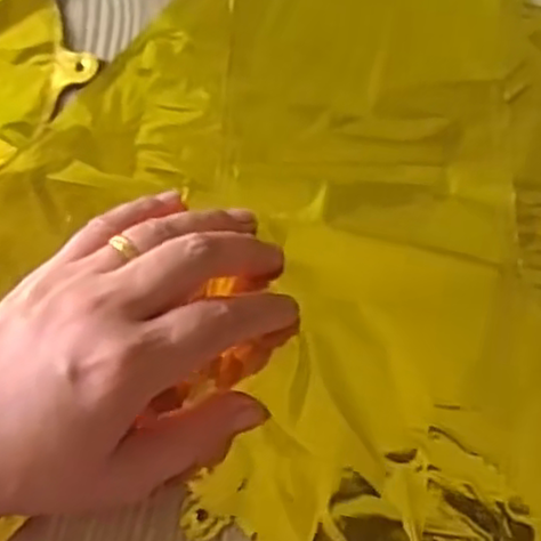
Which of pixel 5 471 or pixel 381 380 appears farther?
pixel 381 380

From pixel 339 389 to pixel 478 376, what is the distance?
0.177 ft

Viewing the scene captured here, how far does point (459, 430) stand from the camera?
11.75 inches

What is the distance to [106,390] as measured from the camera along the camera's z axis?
0.859 feet

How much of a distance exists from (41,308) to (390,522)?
0.480ft

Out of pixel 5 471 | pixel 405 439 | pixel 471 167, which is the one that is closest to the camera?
pixel 5 471

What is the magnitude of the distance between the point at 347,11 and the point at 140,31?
9.8 cm

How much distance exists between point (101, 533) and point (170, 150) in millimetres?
158

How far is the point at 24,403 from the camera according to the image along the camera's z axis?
0.856ft

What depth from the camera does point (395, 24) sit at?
1.165 feet

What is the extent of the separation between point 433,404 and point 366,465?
3.4 cm

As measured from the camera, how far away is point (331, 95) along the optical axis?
1.141ft

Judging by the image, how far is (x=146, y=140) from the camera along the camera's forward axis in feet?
1.14

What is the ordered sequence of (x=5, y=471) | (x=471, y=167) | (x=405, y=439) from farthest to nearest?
(x=471, y=167), (x=405, y=439), (x=5, y=471)

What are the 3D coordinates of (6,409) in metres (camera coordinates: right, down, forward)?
(-0.086, 0.045, 0.261)

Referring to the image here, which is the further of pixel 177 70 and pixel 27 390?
pixel 177 70

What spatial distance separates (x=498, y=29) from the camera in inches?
13.71

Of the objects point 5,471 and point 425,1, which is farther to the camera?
point 425,1

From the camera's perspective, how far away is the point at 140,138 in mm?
348

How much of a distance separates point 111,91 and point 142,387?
0.15m

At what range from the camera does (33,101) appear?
356 mm

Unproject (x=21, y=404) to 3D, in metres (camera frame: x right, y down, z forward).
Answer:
(-0.081, 0.043, 0.261)

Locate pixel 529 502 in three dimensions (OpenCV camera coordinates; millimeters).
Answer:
(94, 84, 289)
